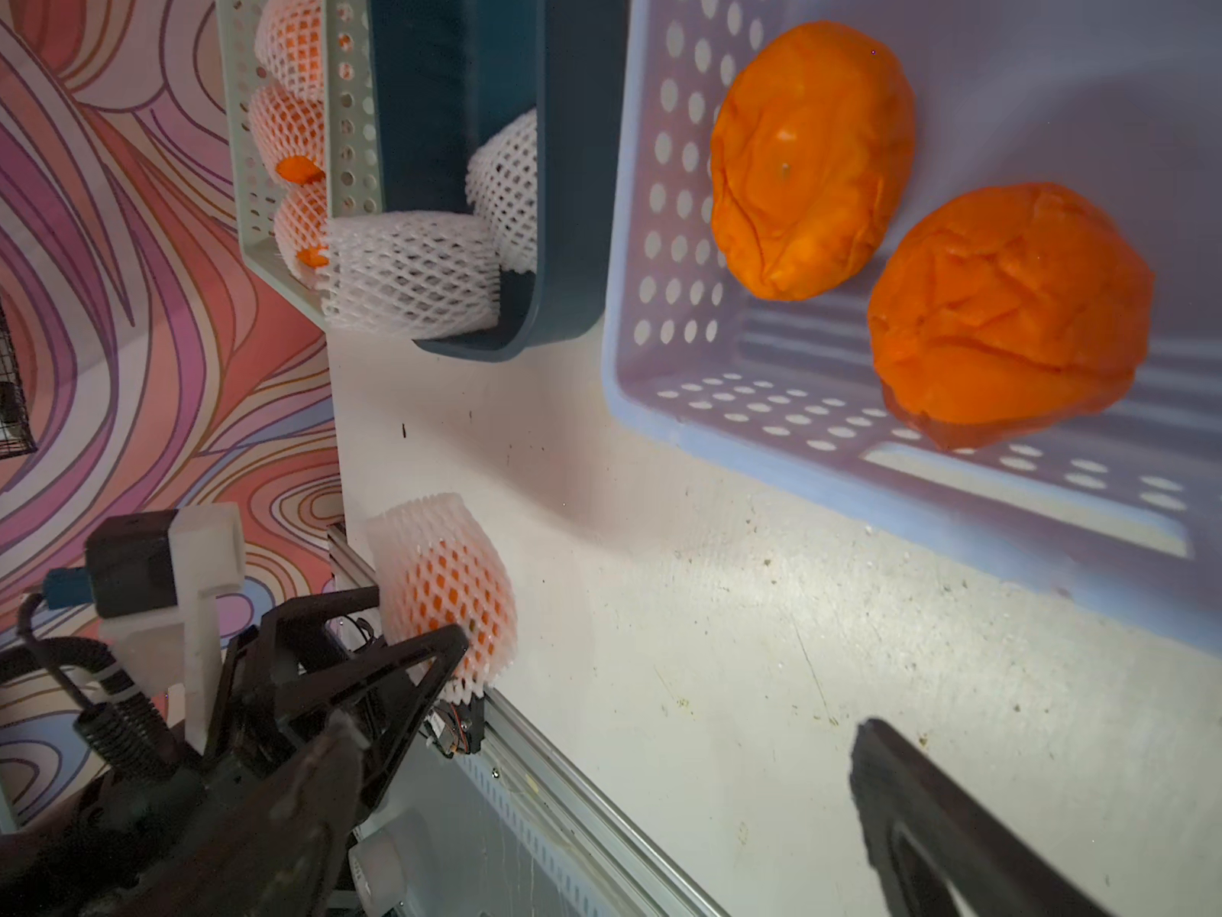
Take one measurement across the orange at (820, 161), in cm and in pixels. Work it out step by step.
Physical size ≈ 6.4 cm
Edges: (711, 161), (911, 161)
Apparent size = 911 - 711 = 200 px
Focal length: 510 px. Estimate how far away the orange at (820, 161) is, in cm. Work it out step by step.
Distance = focal length * physical size / apparent size = 510 * 6.4 / 200 = 16.3 cm
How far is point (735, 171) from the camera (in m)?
0.181
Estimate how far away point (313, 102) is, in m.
0.445
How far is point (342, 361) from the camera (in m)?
0.610
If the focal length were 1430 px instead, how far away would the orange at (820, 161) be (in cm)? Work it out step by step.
Distance = focal length * physical size / apparent size = 1430 * 6.4 / 200 = 45.8 cm
